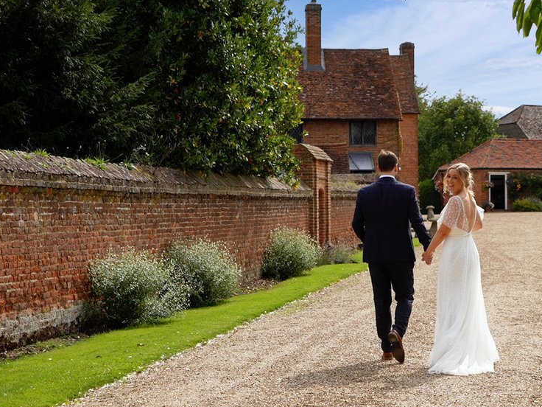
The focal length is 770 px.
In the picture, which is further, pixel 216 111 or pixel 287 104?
pixel 287 104

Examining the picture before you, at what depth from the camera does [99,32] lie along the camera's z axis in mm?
13199

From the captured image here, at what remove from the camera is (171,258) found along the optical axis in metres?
13.4

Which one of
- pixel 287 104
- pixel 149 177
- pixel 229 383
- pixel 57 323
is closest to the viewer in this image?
pixel 229 383

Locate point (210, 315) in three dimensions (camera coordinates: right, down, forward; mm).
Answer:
(-928, 1707, 11830)

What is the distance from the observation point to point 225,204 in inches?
635

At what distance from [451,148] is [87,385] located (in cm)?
6090

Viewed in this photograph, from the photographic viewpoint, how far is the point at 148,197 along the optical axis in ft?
42.1

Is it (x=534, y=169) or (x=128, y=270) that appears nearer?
(x=128, y=270)

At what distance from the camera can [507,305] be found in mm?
12253

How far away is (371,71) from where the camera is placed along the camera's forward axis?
47567mm

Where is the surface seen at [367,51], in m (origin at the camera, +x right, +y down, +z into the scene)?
(6.13, -9.57, 48.75)

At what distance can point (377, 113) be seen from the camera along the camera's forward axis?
4552 centimetres

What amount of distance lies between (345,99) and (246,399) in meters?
40.9

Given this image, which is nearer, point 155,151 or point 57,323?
point 57,323

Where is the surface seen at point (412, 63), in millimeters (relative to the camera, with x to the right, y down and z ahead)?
(10375, -10269, 56243)

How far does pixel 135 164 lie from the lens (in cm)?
1294

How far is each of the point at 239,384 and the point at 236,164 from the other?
1035 centimetres

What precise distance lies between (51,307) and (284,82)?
10390mm

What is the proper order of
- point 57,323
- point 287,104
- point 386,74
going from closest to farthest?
point 57,323
point 287,104
point 386,74

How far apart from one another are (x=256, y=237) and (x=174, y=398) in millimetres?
11464

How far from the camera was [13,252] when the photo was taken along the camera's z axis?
9248 mm

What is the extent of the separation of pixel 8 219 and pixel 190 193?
5.48m
